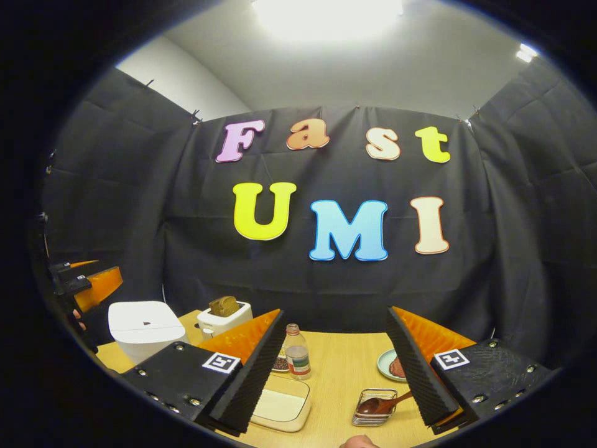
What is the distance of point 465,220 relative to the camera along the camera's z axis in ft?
2.281

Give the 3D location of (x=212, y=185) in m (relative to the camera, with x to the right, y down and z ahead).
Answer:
(-0.491, -0.243, 1.026)

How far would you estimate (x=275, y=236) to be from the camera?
2.975ft

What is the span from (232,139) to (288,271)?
918 millimetres

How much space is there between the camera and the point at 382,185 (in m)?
0.852

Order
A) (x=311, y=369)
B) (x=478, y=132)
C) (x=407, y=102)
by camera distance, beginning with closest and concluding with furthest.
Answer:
(x=311, y=369)
(x=478, y=132)
(x=407, y=102)

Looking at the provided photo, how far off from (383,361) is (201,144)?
153.4cm

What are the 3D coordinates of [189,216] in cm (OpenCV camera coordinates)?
(-62.9, -4.7, 101.3)

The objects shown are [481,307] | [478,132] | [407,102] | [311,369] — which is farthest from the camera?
[407,102]

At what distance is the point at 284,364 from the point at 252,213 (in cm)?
74.4

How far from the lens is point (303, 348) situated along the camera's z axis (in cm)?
39.8

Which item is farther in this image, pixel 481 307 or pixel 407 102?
pixel 407 102

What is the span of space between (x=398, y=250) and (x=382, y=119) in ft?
2.829

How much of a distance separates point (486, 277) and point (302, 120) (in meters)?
1.356

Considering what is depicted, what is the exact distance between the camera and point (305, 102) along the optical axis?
7.308 feet

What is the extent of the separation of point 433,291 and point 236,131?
4.723ft

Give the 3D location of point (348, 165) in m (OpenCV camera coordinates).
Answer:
(0.235, -0.323, 0.910)

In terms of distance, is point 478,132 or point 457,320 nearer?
point 457,320

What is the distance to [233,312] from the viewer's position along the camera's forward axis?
57.8 centimetres

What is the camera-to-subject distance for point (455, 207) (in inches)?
28.62

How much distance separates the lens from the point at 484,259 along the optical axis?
23.12 inches

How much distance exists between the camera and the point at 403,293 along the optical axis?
71.3 centimetres

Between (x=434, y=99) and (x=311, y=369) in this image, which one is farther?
(x=434, y=99)
